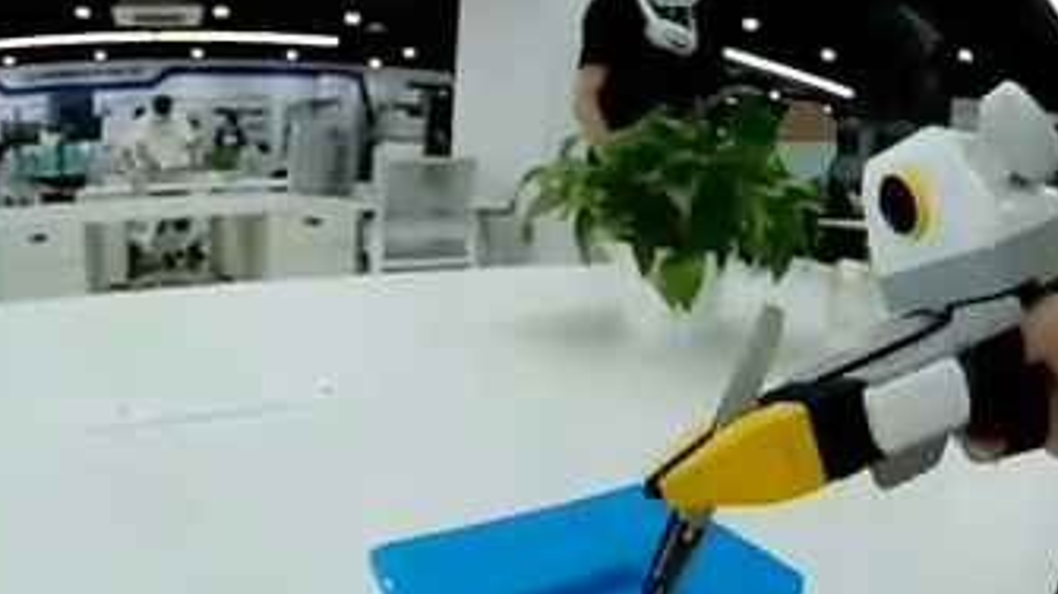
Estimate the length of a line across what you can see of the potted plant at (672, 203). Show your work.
Actual size ≈ 22.2 cm
Endpoints: (646, 118), (700, 293)
Size in the image = √((700 - 646)² + (293 - 118)²) = 183 px
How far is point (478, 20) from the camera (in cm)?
365.1
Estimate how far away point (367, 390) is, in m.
0.638
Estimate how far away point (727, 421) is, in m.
0.203
